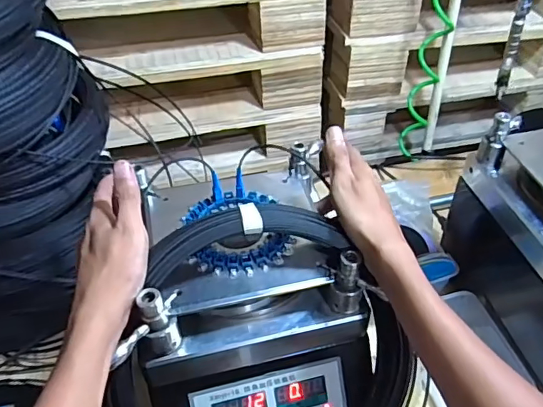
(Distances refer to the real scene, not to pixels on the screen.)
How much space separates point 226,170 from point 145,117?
0.189 meters

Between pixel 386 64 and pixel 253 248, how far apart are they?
0.639 meters

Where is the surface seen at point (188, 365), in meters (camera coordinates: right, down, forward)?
(-0.073, 0.149, 0.453)

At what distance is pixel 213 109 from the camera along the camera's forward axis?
100.8 centimetres

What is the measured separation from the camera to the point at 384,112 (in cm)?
106.9

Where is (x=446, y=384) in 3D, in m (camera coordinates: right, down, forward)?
(0.134, 0.139, 0.358)

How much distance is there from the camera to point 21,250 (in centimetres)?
65.3

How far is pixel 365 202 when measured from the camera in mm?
440

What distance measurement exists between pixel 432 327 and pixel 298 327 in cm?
13.9

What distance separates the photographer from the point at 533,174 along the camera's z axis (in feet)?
1.859

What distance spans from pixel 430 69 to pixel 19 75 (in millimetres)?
681

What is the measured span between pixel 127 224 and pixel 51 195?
0.907ft

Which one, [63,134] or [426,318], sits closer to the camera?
[426,318]

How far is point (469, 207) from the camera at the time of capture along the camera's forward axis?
690mm

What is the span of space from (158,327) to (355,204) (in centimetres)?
20.0

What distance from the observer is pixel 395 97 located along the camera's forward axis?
104.9cm

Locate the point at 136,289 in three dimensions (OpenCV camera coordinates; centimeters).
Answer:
(-10.7, 7.1, 41.3)

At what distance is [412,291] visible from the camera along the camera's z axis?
0.380m

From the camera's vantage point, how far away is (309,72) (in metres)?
0.989
